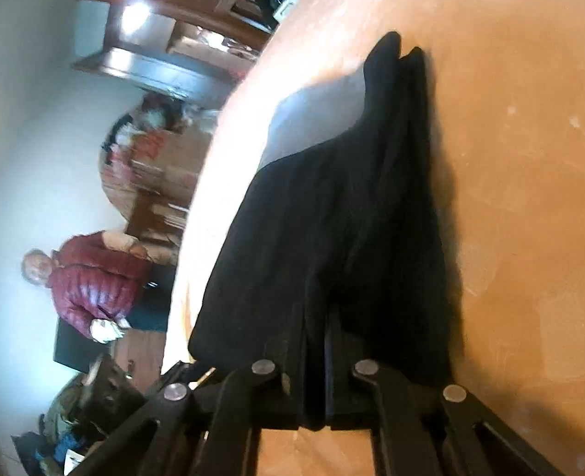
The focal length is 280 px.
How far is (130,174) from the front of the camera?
1.729m

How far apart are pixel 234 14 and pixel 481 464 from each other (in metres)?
2.176

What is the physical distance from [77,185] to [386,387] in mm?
2455

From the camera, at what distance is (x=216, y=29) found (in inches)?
62.27

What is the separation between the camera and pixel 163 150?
1.810 meters

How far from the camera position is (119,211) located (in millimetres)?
1843

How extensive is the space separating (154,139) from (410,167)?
2.088m

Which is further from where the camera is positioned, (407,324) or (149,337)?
(149,337)

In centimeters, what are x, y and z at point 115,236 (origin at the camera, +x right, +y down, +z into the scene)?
(-92.9, -1.7, 129.0)

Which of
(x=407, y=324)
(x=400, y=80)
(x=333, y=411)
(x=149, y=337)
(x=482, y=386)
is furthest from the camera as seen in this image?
(x=149, y=337)

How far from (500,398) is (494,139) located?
13.3 cm

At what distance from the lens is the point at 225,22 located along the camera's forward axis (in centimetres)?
153.6

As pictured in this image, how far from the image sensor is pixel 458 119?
147 mm

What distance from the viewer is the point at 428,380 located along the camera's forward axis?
11.8 centimetres

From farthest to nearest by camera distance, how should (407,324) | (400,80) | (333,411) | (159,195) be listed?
(159,195)
(400,80)
(407,324)
(333,411)

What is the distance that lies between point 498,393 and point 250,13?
6.905 ft

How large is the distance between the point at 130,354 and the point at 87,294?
1.227 ft

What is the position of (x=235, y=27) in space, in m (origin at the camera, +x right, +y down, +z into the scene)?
(-0.430, -1.470, 1.570)

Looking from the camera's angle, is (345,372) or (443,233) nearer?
(345,372)

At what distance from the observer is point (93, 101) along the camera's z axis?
1.979m

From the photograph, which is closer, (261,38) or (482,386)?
(482,386)

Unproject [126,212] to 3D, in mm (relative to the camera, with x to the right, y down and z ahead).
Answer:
(-1221, -196, 1832)

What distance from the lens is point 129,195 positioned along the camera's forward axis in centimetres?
179.3
